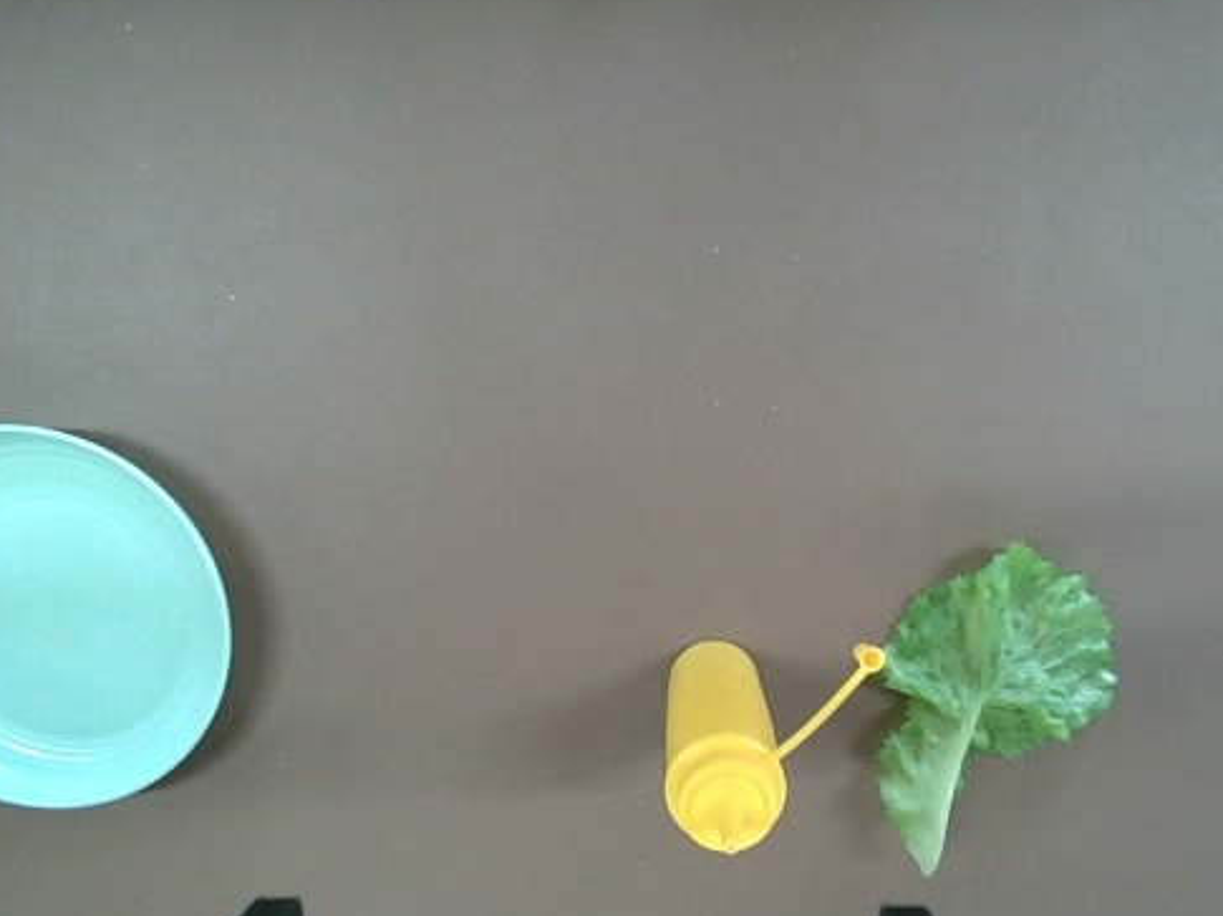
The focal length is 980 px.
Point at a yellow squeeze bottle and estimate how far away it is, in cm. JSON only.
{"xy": [727, 780], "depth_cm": 36.9}
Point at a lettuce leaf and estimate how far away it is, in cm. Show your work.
Location: (1002, 669)
Endpoints: (880, 777), (1086, 580)
Size in pixels = √((1086 - 880)² + (777 - 580)²) = 285 px
Real size ≈ 14.6 cm
Depth = focal length × real size / size in pixels = 980 × 14.6 / 285 = 50.2 cm
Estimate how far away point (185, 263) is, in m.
0.475
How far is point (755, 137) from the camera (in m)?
0.463
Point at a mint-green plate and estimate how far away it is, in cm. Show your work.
Location: (39, 599)
Endpoints: (41, 430), (41, 806)
Size in pixels = 806 - 430 = 376 px
Real size ≈ 19.7 cm
Depth = focal length × real size / size in pixels = 980 × 19.7 / 376 = 51.3 cm
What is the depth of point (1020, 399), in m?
0.489
